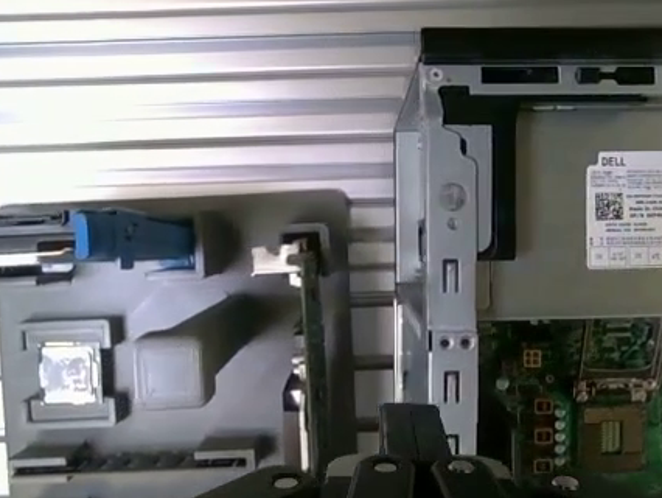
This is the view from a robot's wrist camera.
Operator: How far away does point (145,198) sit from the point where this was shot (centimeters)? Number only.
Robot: 38.2
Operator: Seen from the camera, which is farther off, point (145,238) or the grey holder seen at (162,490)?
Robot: grey holder seen at (162,490)
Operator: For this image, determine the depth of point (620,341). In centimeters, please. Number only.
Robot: 36.0
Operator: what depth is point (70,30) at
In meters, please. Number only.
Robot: 0.382
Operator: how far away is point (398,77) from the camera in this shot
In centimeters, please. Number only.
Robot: 37.2
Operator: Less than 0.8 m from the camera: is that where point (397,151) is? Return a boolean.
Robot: true
